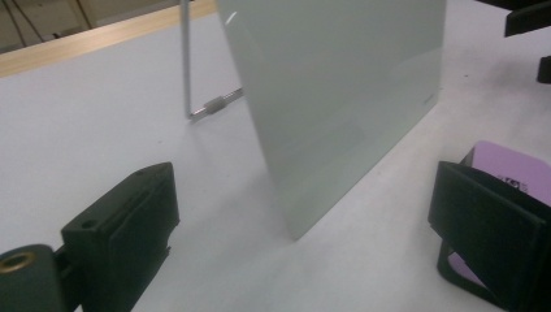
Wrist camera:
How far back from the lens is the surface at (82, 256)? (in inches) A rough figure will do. The depth is 2in.
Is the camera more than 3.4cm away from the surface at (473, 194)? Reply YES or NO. YES
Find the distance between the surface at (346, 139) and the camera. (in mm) I'd estimate 189mm.
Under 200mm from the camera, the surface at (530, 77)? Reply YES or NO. NO
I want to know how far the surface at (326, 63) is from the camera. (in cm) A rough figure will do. Roughly 15cm.
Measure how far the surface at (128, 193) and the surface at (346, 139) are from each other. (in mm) It comes to 146mm.
